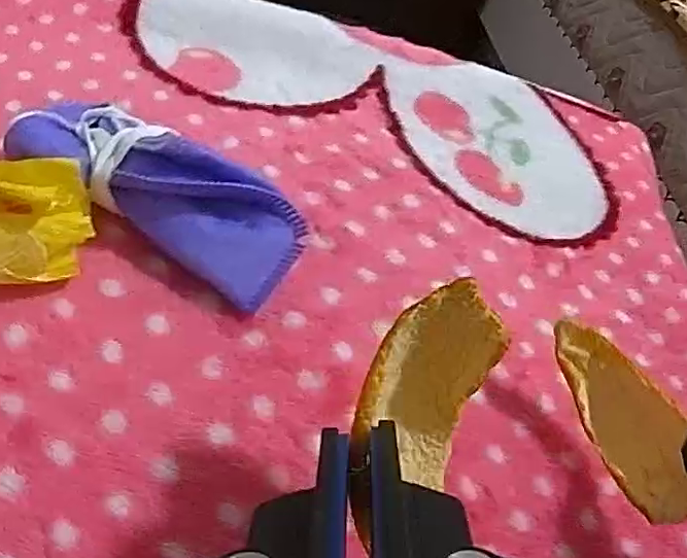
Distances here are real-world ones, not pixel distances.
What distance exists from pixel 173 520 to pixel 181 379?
1.59 inches

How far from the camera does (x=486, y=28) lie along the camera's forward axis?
1389 millimetres

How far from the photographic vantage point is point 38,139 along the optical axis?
0.572 ft

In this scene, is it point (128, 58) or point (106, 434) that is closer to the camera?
point (106, 434)

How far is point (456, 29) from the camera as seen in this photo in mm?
1429

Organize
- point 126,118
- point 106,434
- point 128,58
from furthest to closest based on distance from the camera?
point 128,58
point 126,118
point 106,434

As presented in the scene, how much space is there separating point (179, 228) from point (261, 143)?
0.230 feet

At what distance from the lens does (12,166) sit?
0.15 m

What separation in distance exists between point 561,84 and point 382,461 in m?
1.10

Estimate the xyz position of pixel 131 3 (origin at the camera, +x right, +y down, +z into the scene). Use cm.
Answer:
(-9.7, -12.5, 25.9)

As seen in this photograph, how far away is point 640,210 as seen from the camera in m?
0.29

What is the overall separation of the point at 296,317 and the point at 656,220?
201 millimetres

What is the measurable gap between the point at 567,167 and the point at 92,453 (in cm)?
25.2

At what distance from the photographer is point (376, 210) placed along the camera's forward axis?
0.778ft

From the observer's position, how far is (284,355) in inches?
7.23

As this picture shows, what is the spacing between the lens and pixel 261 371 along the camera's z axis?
0.18 metres

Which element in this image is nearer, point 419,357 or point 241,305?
point 419,357

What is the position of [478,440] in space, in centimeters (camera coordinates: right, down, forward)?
(4.1, 4.9, 18.6)

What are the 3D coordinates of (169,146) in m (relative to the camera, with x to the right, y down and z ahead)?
(-0.051, -0.039, 0.180)

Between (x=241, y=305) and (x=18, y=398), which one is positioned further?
(x=241, y=305)

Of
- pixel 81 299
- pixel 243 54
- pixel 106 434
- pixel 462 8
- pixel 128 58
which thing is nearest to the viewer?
pixel 106 434

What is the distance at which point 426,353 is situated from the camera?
134 millimetres
